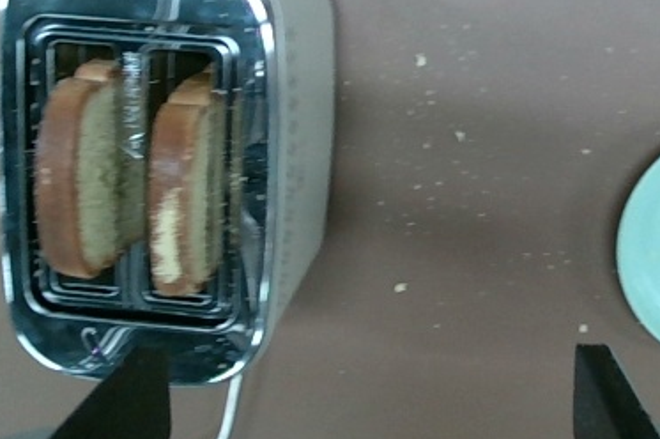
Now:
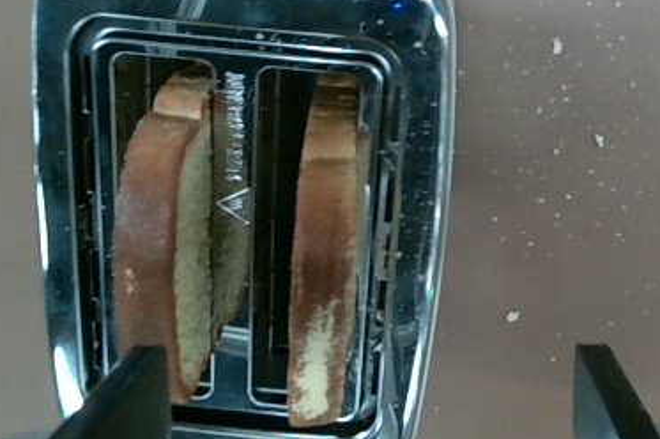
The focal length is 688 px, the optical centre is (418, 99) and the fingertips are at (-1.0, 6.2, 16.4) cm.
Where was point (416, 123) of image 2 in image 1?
[250, 84]
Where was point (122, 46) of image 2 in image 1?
[58, 36]
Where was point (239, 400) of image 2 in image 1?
[137, 298]
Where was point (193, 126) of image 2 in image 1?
[97, 84]
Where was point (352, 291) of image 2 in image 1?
[190, 184]
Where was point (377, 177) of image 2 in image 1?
[230, 126]
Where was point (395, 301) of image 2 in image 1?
[243, 214]
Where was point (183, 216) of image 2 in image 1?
[84, 140]
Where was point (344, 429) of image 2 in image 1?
[212, 322]
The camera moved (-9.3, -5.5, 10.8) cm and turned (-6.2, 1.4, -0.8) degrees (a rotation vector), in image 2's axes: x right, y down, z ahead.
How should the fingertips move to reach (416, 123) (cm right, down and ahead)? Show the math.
In image 1: (250, 84)
Lens distortion: small
Corrected for the turn = (250, 84) rotated by (6.2, -1.4, 0.8) degrees = (231, 6)
Parallax in x = 231 − 416 = -185 px
Pixels from centre = 231 − 418 = -187 px
Depth = (focal length × move right − pixels from centre × move ahead) ÷ parallax = (688 × (-9.3) − (-187) × 10.8) ÷ (-185) = (-6398.4 − (-2019.6)) ÷ (-185) = -4378.8 ÷ (-185) = 23.7 cm
Right of the camera = (x − centre x) × depth ÷ focal length = (416 − 418) × 23.7 ÷ 688 = -0.1 cm
Down from the camera = (y − centre y) × depth ÷ focal length = (123 − 99) × 23.7 ÷ 688 = 0.8 cm
Offset = (right, down, depth) − fingertips = (-0.1, 0.8, 23.7) − (-1.0, 6.2, 16.4) = (0.9, -5.4, 7.3) cm
Between the fingers? no
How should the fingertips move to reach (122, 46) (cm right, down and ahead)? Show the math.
In image 1: (58, 36)
Lens distortion: small
Corrected for the turn = (58, 36) rotated by (6.2, -1.4, 0.8) degrees = (32, -47)
Parallax in y = -47 − 46 = -93 px
Pixels from centre = -47 − 99 = -146 px
Depth = (focal length × move down − pixels from centre × move ahead) ÷ parallax = (688 × (-5.5) − (-146) × 10.8) ÷ (-93) = (-3784 − (-1576.8)) ÷ (-93) = -2207.2 ÷ (-93) = 23.7 cm
Right of the camera = (x − centre x) × depth ÷ focal length = (122 − 418) × 23.7 ÷ 688 = -10.2 cm
Down from the camera = (y − centre y) × depth ÷ focal length = (46 − 99) × 23.7 ÷ 688 = -1.8 cm
Offset = (right, down, depth) − fingertips = (-10.2, -1.8, 23.7) − (-1.0, 6.2, 16.4) = (-9.2, -8.0, 7.3) cm
Between the fingers? no
